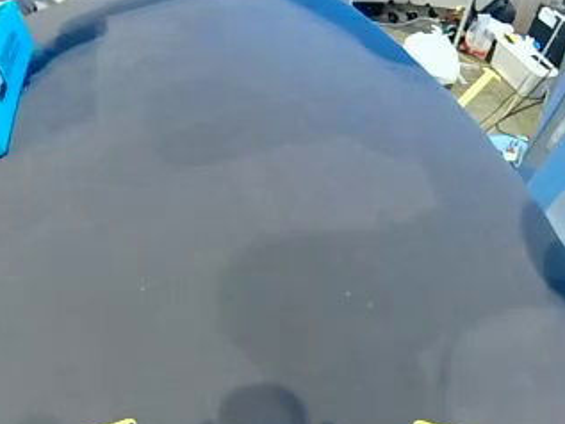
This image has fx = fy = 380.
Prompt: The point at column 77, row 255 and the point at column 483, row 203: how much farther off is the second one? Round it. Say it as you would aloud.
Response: six centimetres

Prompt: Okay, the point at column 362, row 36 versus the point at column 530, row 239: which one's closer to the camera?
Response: the point at column 530, row 239

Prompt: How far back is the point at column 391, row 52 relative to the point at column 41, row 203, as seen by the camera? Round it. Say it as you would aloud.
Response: twenty centimetres

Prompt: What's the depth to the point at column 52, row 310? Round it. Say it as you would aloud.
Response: thirty centimetres

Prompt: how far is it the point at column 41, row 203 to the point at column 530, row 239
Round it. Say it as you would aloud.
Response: fifty-seven centimetres

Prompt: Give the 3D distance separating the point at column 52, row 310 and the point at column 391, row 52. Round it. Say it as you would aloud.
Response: sixty centimetres

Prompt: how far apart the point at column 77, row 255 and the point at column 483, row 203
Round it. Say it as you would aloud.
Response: forty-five centimetres

